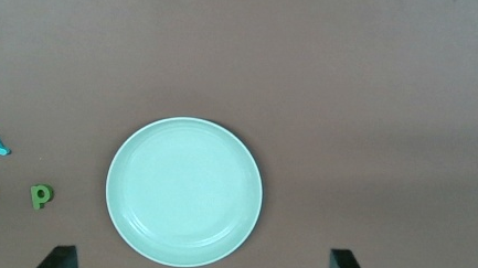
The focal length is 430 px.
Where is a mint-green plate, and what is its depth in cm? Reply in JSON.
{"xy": [182, 184], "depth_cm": 56.2}
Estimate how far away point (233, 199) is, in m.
0.561
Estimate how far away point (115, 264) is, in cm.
58.3
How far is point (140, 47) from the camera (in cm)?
54.4
